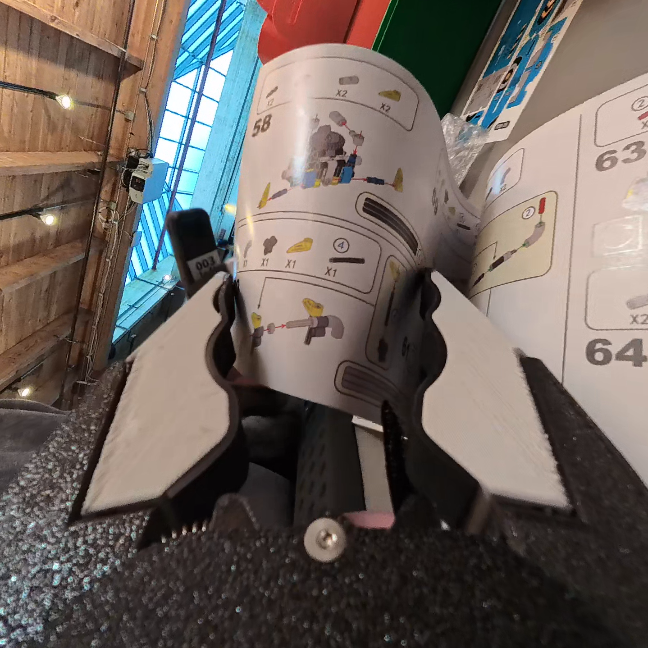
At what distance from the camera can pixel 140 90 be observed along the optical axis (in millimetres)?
4514

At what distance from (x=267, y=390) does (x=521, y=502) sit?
38.0 centimetres

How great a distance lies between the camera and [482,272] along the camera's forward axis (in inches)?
5.81

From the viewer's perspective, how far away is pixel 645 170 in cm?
10.5

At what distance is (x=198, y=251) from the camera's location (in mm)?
387

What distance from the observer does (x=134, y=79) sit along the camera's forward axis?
14.658 feet

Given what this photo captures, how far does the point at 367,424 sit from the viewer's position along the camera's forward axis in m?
0.306

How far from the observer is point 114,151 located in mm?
4769

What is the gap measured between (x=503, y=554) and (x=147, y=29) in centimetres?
591.7

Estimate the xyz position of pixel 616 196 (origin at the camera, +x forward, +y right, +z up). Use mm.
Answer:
(109, 91, 40)

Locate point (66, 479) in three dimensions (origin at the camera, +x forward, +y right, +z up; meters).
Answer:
(0.066, -0.045, -0.027)

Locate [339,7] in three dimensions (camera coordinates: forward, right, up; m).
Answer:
(0.536, 0.024, 0.492)

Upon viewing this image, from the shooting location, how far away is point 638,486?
0.062 meters

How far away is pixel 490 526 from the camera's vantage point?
0.062 meters

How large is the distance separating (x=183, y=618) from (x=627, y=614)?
57 millimetres

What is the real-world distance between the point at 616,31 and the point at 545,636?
0.272 meters
